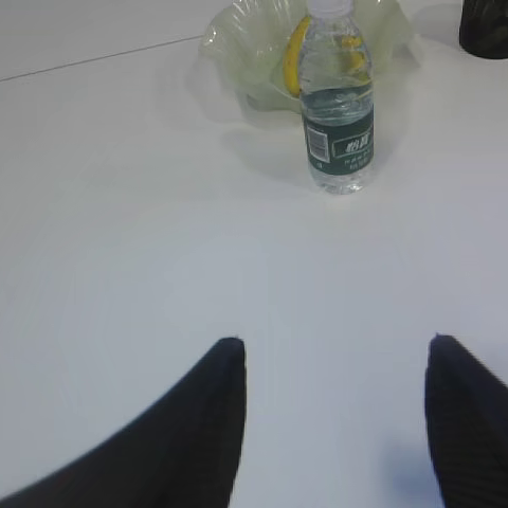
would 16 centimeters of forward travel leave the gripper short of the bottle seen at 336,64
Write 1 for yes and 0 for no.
1
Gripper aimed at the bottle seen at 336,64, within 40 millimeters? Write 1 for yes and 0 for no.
0
